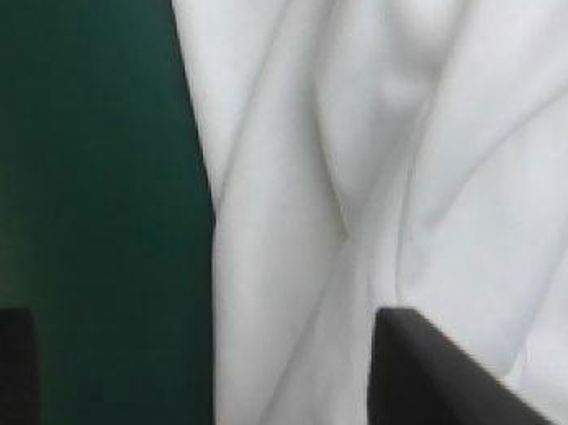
side shift to align with the cloth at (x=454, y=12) (millimetres): right 64
the cloth depth estimate (millimetres): 208
vertical aim offset for the cloth, gripper frame (millimetres): up 32
